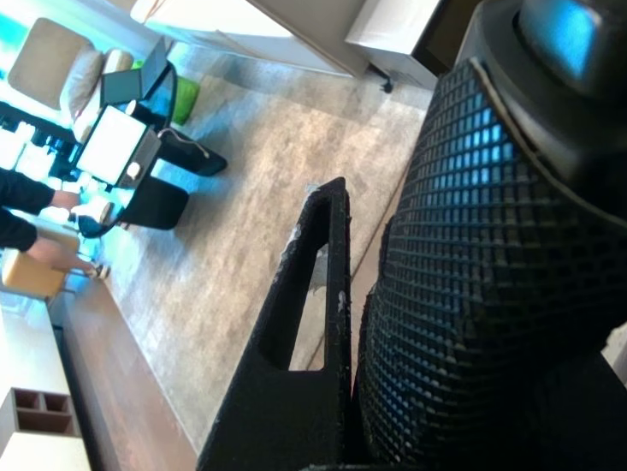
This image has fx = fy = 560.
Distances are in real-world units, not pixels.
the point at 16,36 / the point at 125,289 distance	6.9 feet
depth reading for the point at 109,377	10.4 feet
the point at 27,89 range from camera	12.8 feet
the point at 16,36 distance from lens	13.1 feet
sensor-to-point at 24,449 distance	8.5 feet
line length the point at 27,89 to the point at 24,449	8.1 feet
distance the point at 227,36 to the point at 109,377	6.5 feet
